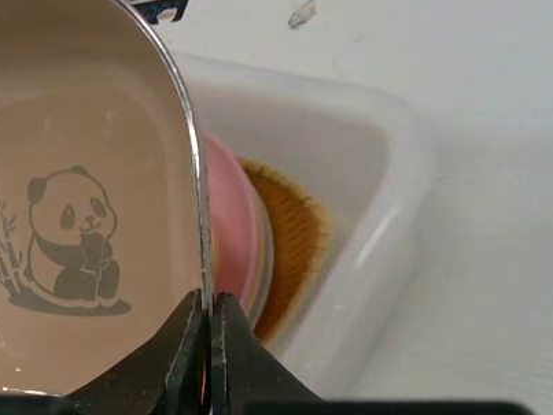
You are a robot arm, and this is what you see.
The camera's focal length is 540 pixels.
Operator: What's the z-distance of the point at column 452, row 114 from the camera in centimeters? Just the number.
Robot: 38.3
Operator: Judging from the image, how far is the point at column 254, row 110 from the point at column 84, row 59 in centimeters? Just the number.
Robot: 16.4
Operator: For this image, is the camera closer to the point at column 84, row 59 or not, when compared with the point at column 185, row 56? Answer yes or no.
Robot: Yes
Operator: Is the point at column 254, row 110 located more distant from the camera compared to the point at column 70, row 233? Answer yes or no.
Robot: Yes
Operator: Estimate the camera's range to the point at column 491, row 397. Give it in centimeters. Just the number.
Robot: 30.3
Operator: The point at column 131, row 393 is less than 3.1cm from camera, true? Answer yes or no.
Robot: No
